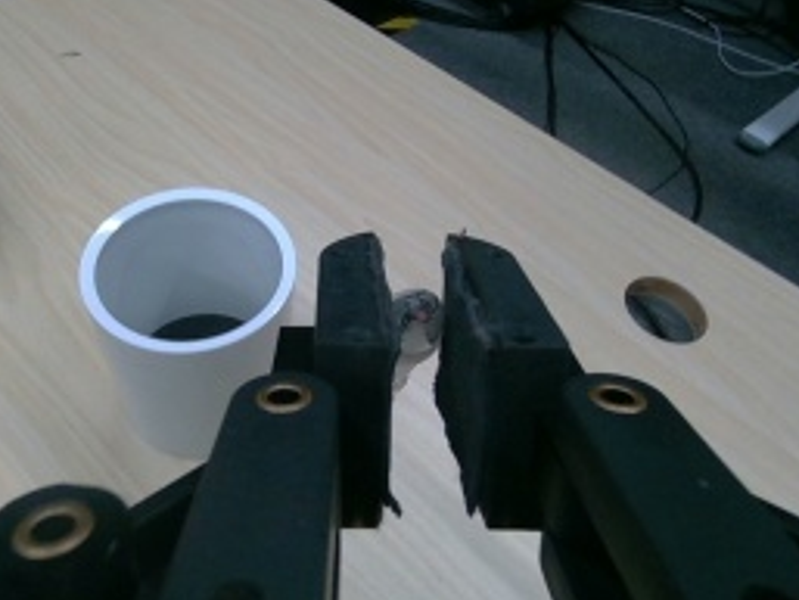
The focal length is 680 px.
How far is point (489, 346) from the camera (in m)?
0.074
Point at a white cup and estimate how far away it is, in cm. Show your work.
Location: (188, 256)
Opposite edges: (137, 426), (216, 190)
Size in pixels = √((216 − 137)² + (426 − 190)²) = 249 px
True size ≈ 11.0 cm
Distance from the camera = focal length × true size / size in pixels = 680 × 11.0 / 249 = 30.0 cm
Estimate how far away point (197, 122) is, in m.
0.475
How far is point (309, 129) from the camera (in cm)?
48.3
